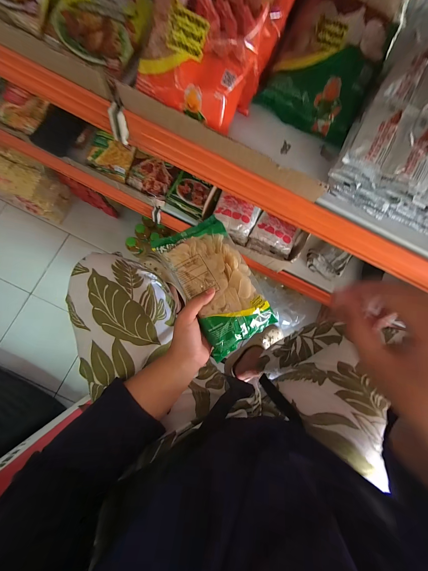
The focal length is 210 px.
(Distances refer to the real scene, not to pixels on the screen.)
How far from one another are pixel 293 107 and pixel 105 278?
0.341 metres

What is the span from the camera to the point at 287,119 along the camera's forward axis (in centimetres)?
25.7

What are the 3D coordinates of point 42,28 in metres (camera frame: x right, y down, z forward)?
(-0.195, -0.291, 0.242)

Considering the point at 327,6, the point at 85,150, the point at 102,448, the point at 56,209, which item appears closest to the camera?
the point at 327,6

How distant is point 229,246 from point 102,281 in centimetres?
20.8

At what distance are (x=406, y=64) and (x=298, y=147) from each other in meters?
0.113

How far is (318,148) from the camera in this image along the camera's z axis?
0.855 feet

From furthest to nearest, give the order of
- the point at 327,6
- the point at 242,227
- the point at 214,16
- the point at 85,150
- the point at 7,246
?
the point at 7,246 → the point at 85,150 → the point at 242,227 → the point at 327,6 → the point at 214,16

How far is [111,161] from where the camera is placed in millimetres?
477

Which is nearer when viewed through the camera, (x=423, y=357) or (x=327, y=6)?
(x=423, y=357)

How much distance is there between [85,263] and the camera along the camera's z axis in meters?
0.348

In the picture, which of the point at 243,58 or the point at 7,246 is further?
the point at 7,246

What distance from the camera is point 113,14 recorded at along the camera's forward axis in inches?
9.33

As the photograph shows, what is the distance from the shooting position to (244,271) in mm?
335

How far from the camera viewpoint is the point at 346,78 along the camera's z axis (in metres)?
0.233

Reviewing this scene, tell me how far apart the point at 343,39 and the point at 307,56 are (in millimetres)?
37

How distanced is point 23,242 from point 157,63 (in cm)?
127.2

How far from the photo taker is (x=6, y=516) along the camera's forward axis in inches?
7.98

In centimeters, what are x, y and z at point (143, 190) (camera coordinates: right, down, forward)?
(-15.6, -21.1, 47.4)

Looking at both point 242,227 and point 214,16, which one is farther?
point 242,227

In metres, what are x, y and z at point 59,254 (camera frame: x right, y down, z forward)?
(-0.686, -0.135, 0.944)

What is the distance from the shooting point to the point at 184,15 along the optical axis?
0.186 m

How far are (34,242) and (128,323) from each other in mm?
1163
